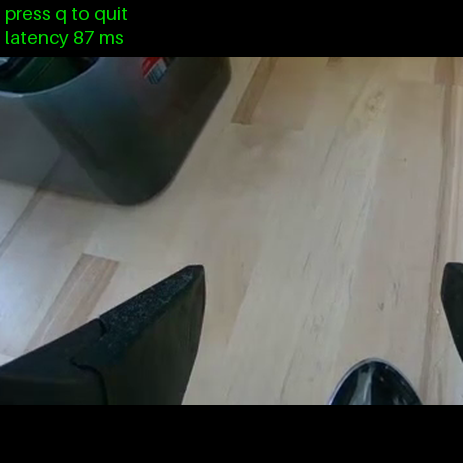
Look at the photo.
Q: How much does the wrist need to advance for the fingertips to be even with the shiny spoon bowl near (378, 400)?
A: roughly 0.2 in
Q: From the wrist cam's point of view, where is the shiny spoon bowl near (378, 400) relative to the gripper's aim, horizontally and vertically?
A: 0.7 in right, 1.8 in down
